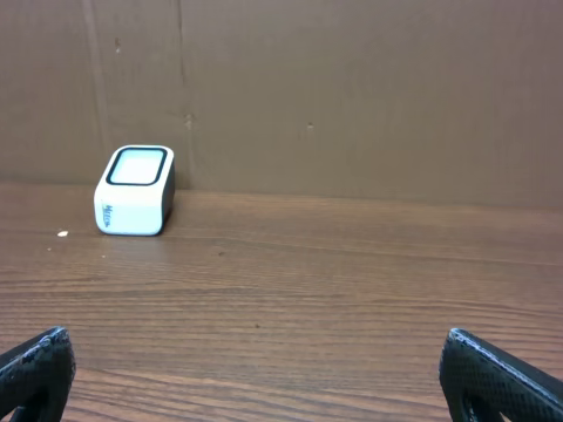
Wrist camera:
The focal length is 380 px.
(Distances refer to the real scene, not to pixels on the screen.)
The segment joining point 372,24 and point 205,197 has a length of 355 millimetres.
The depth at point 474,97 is 575 millimetres.
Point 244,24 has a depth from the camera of 539 millimetres.
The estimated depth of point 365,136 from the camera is 605 millimetres.
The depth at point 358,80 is 568 millimetres.
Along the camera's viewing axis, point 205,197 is 617 millimetres out.
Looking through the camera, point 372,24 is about 534 millimetres away.
